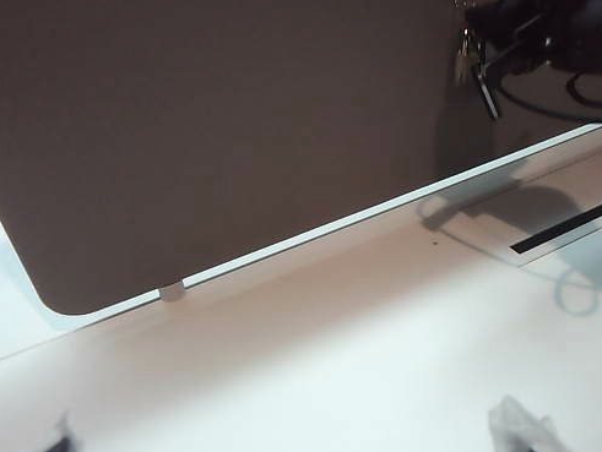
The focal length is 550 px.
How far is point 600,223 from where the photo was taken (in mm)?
583

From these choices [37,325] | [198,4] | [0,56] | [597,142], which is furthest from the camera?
[597,142]

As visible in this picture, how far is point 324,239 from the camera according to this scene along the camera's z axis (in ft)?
1.987

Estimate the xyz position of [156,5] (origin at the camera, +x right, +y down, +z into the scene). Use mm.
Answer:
(-101, -155, 405)

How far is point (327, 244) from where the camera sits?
1.958ft

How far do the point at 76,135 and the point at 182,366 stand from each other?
0.205m

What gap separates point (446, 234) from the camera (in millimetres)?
592

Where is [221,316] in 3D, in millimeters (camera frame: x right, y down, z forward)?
(-74, 85, 526)

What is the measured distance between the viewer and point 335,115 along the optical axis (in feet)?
1.715

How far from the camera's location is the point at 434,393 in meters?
0.432

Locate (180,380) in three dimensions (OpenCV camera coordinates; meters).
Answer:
(-0.099, 0.128, 0.469)

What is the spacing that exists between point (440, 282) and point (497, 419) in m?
0.155

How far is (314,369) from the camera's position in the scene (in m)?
0.464

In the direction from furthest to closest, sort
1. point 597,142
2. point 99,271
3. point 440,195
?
point 597,142
point 440,195
point 99,271

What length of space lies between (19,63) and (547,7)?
0.378m

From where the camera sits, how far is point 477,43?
51.1cm

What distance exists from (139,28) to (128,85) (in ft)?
0.137

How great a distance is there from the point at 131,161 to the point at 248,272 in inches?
6.77

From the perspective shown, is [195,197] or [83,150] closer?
[83,150]

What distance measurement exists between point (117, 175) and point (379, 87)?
0.249 m

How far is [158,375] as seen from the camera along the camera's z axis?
1.564 ft

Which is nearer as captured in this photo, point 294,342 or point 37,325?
point 294,342
